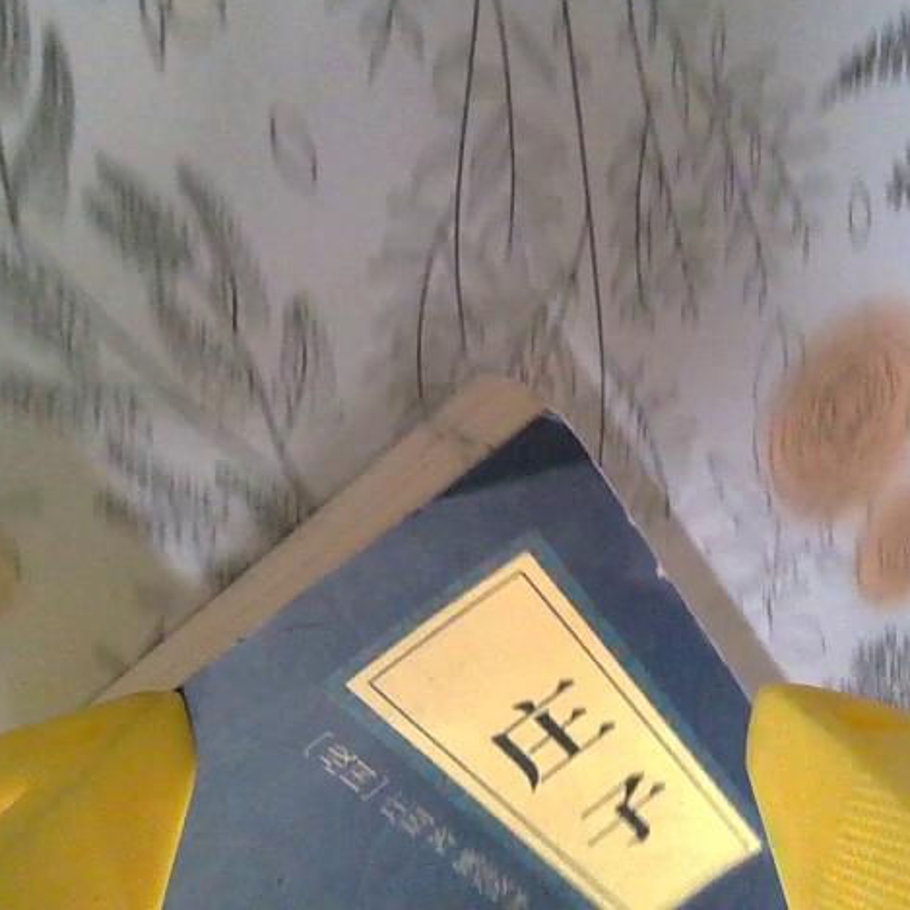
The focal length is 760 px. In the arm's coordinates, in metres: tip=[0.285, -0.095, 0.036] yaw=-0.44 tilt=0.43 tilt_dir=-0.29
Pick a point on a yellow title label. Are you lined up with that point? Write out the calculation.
Yellow title label: pixel (501, 687)
Where the gripper would land: (432, 666)
Gap right in the picture ≈ 0.010 m
Gap up in the picture ≈ -0.006 m
Picture right, in the arm's axes = (cos(yaw), sin(yaw)) = (cos(-0.44), sin(-0.44)) = (0.905, -0.426)
Picture up, in the arm's axes = (-sin(yaw), cos(yaw)) = (0.426, 0.905)
Move = gap right · picture right + gap up · picture up = 0.010 · (0.905, -0.426) + (-0.006) · (0.426, 0.905) = (0.006, -0.010) m
Target = tip + move = (0.285, -0.095) + (0.006, -0.010) = (0.291, -0.105) m
Distance to move = √(0.006² + (-0.010)²) = 0.012 m
Lined up (within 0.02 m)? 0.012 < 0.02, so yes
